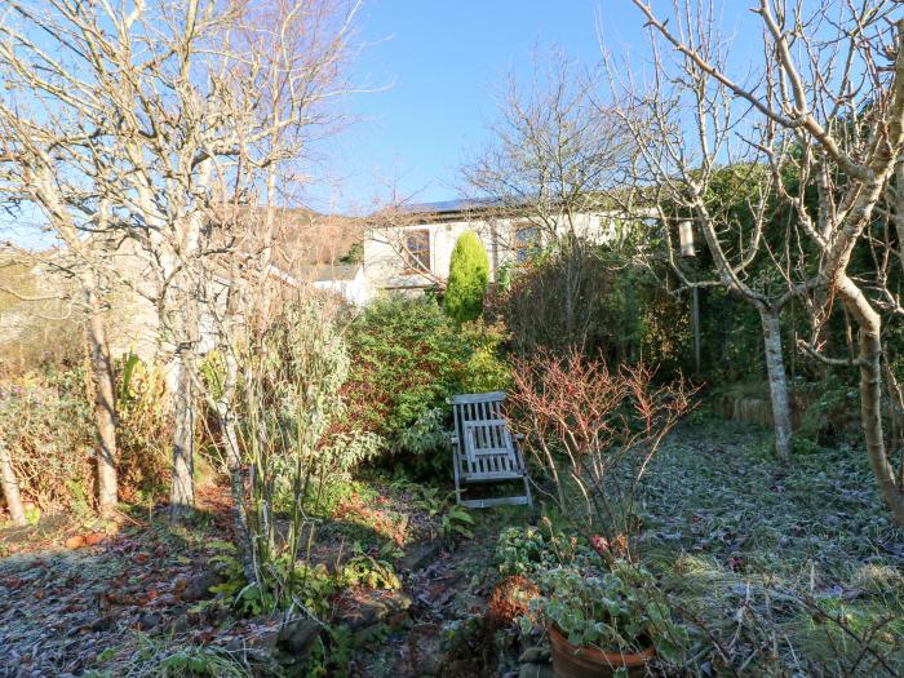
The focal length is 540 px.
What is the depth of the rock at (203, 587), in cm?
320.5
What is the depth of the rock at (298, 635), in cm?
260.2
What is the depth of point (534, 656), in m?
2.648
